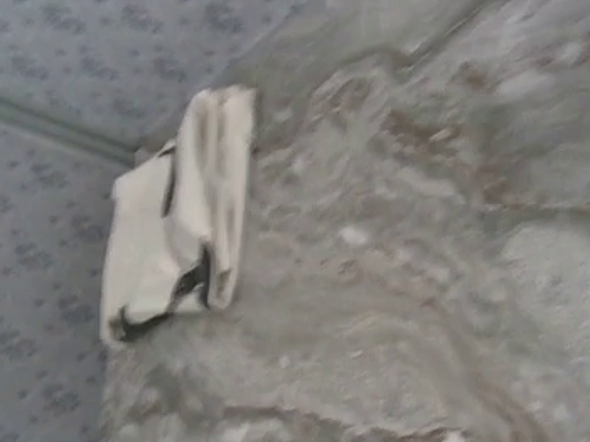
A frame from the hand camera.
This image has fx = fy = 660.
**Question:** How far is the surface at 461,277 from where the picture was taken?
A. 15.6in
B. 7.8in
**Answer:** A. 15.6in

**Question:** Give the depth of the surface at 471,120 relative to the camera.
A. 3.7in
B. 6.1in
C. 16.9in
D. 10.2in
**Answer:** C. 16.9in

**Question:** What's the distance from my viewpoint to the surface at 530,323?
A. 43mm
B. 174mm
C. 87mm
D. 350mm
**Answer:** D. 350mm

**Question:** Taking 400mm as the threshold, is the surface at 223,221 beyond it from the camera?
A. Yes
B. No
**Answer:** A. Yes

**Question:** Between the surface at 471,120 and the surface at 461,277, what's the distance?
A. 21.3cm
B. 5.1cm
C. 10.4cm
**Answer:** C. 10.4cm

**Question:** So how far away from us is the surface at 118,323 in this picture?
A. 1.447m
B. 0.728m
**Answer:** B. 0.728m

